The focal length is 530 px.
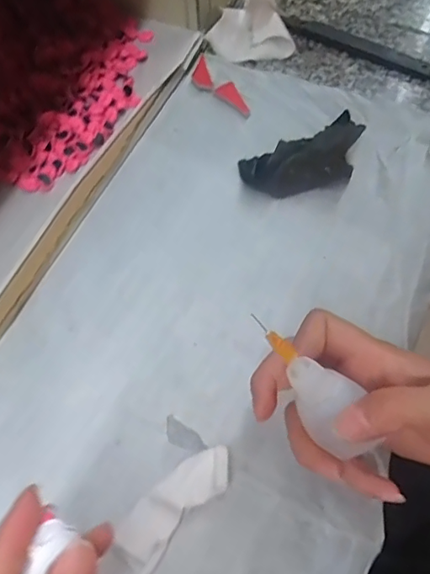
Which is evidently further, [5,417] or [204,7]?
[204,7]

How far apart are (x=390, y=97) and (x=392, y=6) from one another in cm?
12.4

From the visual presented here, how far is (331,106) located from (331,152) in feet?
0.194

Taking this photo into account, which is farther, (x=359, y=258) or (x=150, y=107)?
(x=150, y=107)

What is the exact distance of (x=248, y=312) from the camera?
33.0 cm

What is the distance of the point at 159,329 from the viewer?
0.327m

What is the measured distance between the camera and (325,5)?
481 mm

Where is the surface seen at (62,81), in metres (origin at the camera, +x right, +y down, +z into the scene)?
(-0.107, -0.144, 0.379)

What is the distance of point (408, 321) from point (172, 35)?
0.286 metres

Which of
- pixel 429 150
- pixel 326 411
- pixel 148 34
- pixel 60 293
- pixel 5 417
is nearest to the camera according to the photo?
pixel 326 411

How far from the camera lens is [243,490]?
280 millimetres

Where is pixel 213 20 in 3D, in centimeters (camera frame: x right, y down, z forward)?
(-0.1, -22.1, 44.8)

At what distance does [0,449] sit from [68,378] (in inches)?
2.07

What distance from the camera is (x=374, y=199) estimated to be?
0.365 meters

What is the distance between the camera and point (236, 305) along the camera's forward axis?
0.332 m

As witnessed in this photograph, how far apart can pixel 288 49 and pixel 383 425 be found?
335 millimetres

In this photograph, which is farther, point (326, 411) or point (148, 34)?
point (148, 34)

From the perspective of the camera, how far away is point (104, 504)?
0.275 metres

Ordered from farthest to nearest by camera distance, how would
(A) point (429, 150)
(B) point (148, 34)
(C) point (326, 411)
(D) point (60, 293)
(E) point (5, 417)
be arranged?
1. (B) point (148, 34)
2. (A) point (429, 150)
3. (D) point (60, 293)
4. (E) point (5, 417)
5. (C) point (326, 411)

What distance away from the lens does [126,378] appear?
0.312m

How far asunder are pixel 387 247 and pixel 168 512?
21.7cm

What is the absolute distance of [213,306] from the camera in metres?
0.333

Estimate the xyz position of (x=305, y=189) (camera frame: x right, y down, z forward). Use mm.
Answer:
(63, -68, 369)
